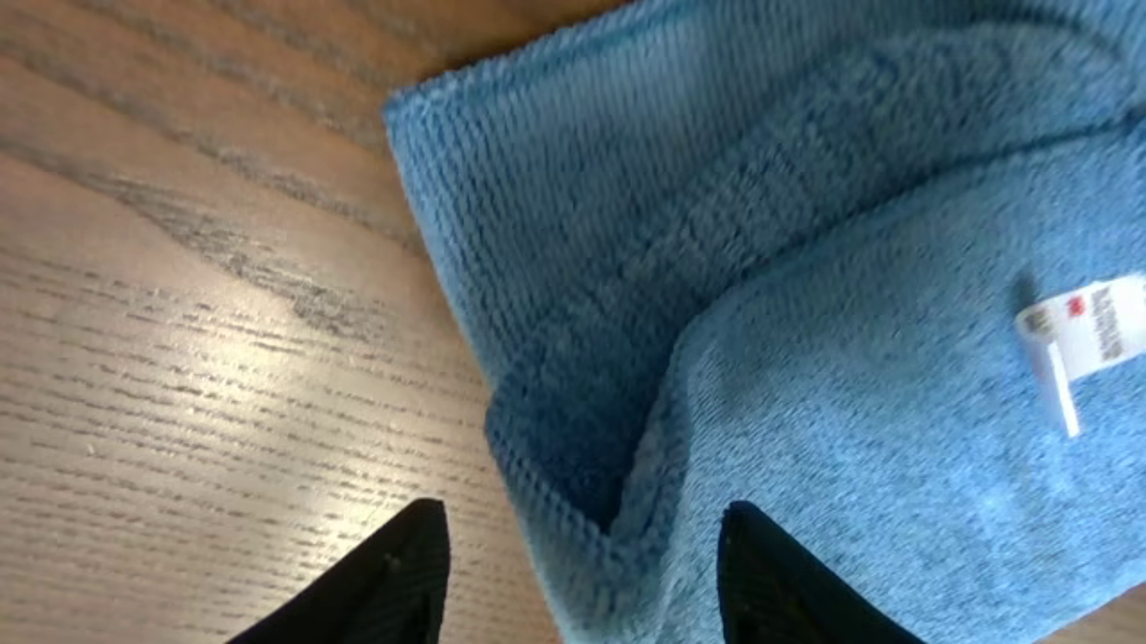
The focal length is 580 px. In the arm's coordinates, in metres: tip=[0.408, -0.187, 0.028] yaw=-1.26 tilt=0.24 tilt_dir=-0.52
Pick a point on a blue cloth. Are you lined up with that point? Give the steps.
Blue cloth: at (754, 194)
Going straight down, the gripper lands at: (571, 528)
Error right in the picture ≈ 0.038 m
Error up in the picture ≈ 0.052 m
Picture right, in the arm's axes = (cos(yaw), sin(yaw)) = (cos(-1.26), sin(-1.26)) = (0.306, -0.952)
Picture up, in the arm's axes = (-sin(yaw), cos(yaw)) = (0.952, 0.306)
Move = error right × picture right + error up × picture up = 0.038 × (0.306, -0.952) + 0.052 × (0.952, 0.306) = (0.061, -0.020) m
Goal = tip + move = (0.408, -0.187) + (0.061, -0.020) = (0.469, -0.207) m
Distance to move = √(0.061² + (-0.020)²) = 0.064 m
Lined up (within 0.02 m)? 0.064 ≥ 0.02, so no
